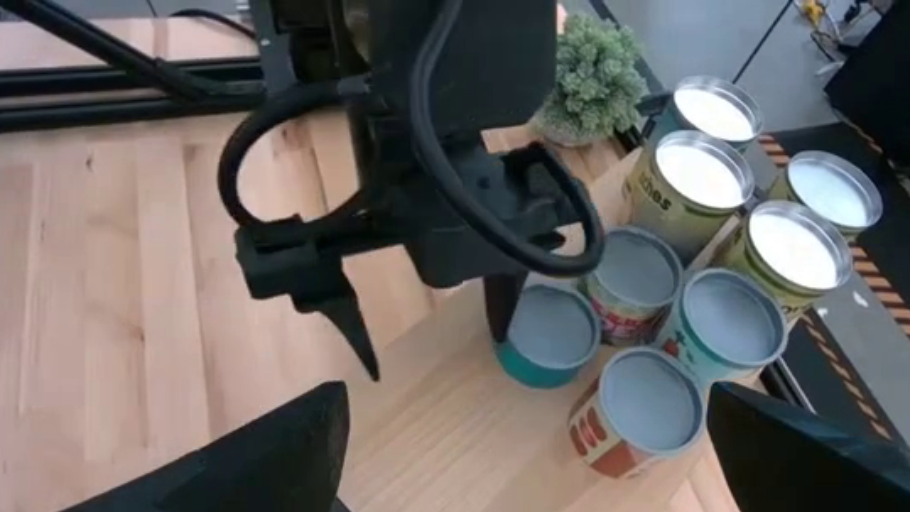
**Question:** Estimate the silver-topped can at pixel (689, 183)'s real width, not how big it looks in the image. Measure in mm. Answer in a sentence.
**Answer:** It's about 81mm across.

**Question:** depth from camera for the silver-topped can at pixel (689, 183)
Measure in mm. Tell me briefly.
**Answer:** 349mm or so.

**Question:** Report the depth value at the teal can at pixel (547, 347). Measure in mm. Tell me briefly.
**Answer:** Close to 348mm.

